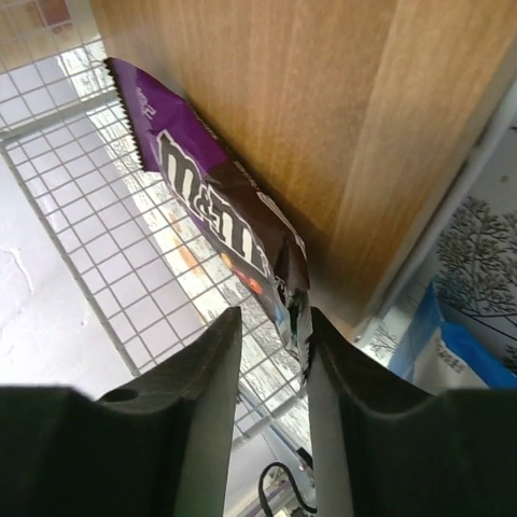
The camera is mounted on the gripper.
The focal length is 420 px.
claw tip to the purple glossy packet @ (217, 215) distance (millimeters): 41
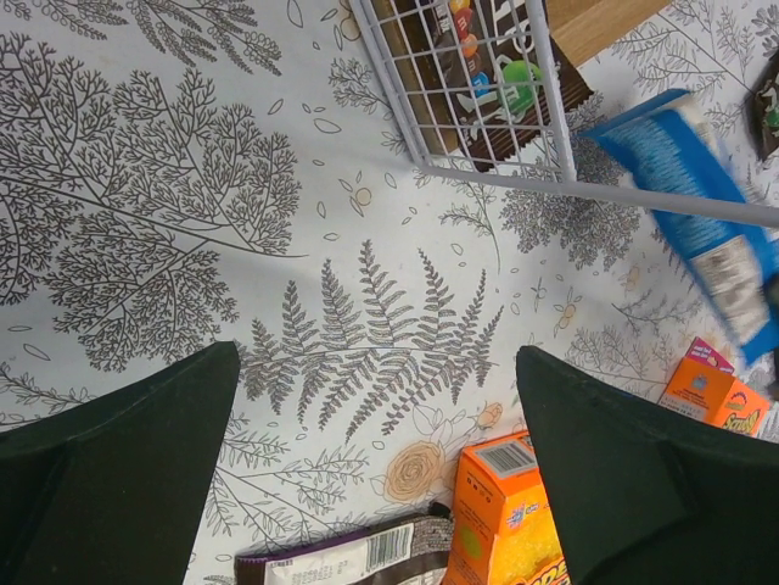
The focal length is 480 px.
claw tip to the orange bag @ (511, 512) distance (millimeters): 163
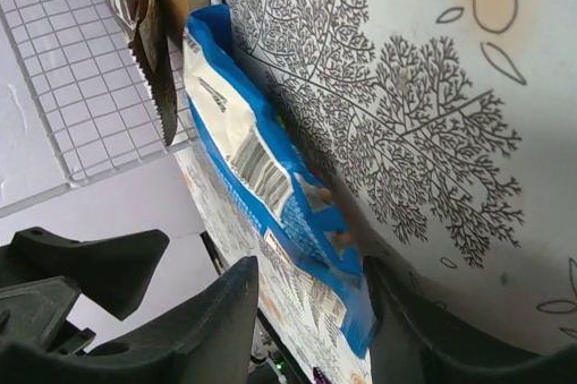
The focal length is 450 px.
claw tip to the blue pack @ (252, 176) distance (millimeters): 37
